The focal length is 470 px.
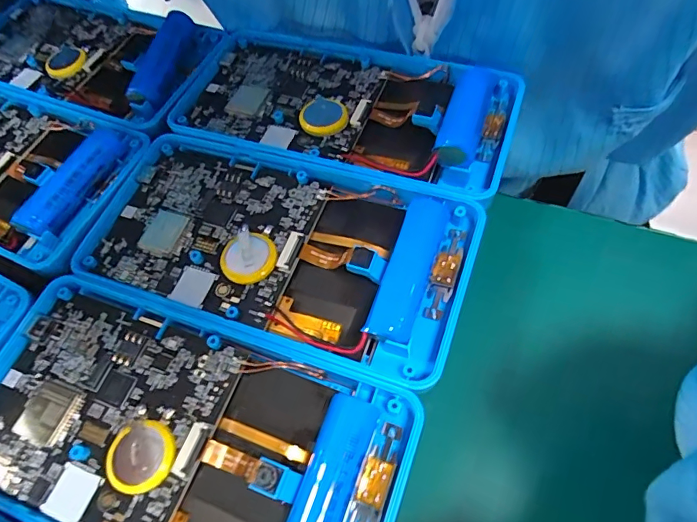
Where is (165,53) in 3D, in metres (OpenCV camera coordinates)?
(-0.084, -0.096, 0.217)

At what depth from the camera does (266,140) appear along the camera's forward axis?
7.70 inches

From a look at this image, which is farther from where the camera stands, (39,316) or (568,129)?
(568,129)

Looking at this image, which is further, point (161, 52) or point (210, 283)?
point (161, 52)

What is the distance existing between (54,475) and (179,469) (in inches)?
1.59

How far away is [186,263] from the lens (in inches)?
6.77

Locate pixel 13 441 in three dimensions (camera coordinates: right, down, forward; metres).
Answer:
(-0.105, 0.057, 0.148)

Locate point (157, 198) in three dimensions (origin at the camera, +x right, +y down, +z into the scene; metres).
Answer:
(-0.077, -0.025, 0.189)

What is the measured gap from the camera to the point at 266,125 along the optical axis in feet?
0.654

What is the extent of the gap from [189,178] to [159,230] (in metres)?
0.026

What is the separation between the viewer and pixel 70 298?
0.561 ft

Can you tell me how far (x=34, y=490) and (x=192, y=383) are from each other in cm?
5.3

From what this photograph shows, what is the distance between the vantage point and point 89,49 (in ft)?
0.788

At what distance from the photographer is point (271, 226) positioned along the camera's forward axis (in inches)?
6.92

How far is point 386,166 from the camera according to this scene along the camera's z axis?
0.597ft

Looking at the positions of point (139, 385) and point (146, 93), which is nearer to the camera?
point (139, 385)

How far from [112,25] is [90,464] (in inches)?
8.71

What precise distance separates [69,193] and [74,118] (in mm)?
53

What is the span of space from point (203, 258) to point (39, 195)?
0.073 meters

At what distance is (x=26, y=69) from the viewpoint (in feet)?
0.783

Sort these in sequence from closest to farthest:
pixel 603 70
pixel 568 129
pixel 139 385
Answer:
pixel 139 385, pixel 603 70, pixel 568 129

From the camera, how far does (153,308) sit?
16.3 centimetres

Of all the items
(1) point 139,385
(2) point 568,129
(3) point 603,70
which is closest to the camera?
(1) point 139,385
